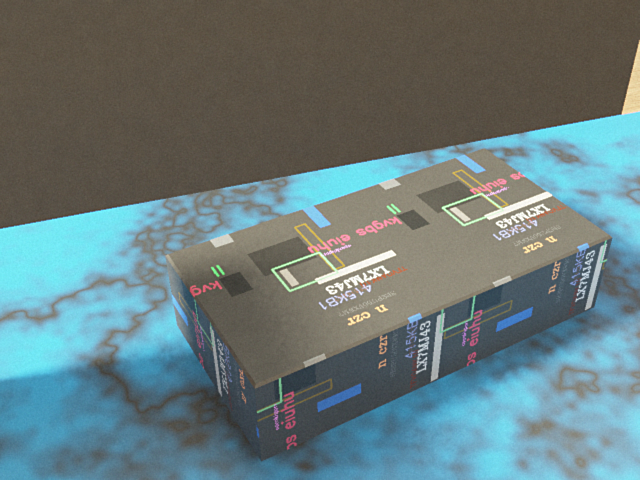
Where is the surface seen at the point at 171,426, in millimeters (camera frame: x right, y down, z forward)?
(-46, 58, 247)

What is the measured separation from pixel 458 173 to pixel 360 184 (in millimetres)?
64

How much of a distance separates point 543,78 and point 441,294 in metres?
0.481

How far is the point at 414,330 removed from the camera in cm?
23.9

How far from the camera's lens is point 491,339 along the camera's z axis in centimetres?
26.3

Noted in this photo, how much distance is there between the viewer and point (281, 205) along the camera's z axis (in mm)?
341

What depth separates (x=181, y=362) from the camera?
268 millimetres

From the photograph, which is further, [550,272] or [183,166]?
[183,166]

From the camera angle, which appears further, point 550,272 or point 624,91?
point 624,91

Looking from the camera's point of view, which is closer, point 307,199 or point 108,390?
point 108,390

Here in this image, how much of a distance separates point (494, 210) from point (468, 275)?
38 millimetres

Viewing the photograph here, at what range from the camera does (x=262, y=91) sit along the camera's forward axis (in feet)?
1.968

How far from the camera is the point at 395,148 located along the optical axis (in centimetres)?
66.9

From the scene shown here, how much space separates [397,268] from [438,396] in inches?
1.69

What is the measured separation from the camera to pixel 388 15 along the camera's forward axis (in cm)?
59.6

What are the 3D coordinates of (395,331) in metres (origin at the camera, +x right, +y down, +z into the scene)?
(0.022, 0.027, 0.234)

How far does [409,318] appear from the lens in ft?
0.774
